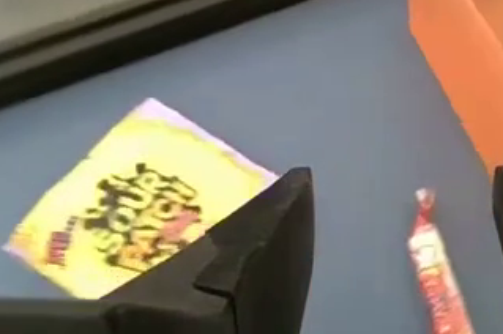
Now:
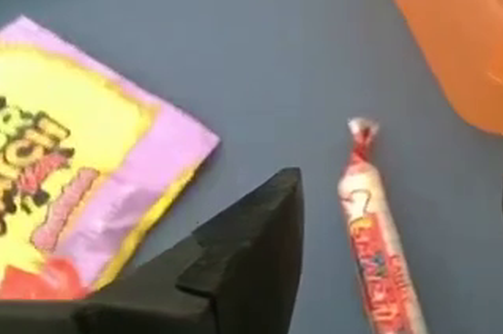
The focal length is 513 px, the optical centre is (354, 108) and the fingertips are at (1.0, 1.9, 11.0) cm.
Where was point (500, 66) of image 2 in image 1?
out of view
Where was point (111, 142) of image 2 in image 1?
[228, 201]
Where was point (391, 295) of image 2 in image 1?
[454, 328]
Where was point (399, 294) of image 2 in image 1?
[460, 327]
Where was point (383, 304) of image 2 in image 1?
out of view
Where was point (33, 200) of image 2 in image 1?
[175, 247]
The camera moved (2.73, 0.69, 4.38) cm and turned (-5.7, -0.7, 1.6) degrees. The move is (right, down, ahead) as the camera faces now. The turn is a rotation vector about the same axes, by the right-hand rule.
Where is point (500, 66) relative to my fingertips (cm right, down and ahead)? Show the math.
In image 1: out of view, so can't triangulate
Depth by eye ~ 11.4 cm
Right of the camera = (x - centre x) * depth / focal length = (500 - 354) * 11.4 / 513 = 3.2 cm
Down from the camera = (y - centre y) * depth / focal length = (66 - 108) * 11.4 / 513 = -0.9 cm
From the fingertips = (right, down, depth) - fingertips = (3.2, -0.9, 11.4) - (1.0, 1.9, 11.0) = (2.2, -2.8, 0.4) cm
Between the fingers? no
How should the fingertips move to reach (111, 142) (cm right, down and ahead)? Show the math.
In image 1: (228, 201)
Lens distortion: small
With the camera's turn undone = (228, 201) rotated by (5.7, 0.7, -1.6) degrees = (238, 152)
Disparity in x = 238 - 111 = 127 px
Pixels from centre = 238 - 354 = -116 px
Depth = (focal length * move right - pixels from centre * move ahead) / disparity = (513 * 2.73 - (-116) * 4.38) / 127 = (1400.49 - (-508.08)) / 127 = 1908.57 / 127 = 15.0 cm
Right of the camera = (x - centre x) * depth / focal length = (111 - 354) * 15.0 / 513 = -7.1 cm
Down from the camera = (y - centre y) * depth / focal length = (142 - 108) * 15.0 / 513 = 1.0 cm
From the fingertips = (right, down, depth) - fingertips = (-7.1, 1.0, 15.0) - (1.0, 1.9, 11.0) = (-8.1, -0.9, 4.0) cm
Between the fingers? no
